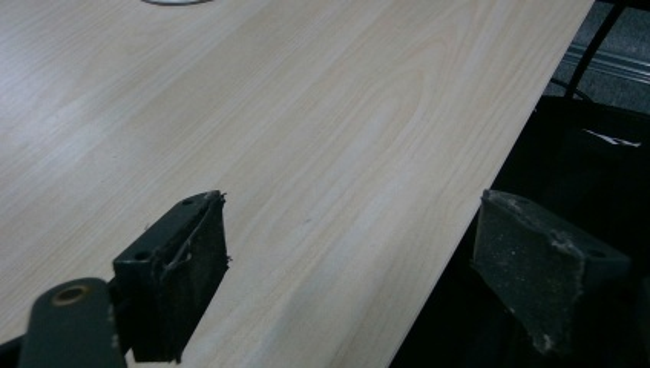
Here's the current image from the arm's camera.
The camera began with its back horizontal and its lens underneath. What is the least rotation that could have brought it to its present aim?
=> 32 deg
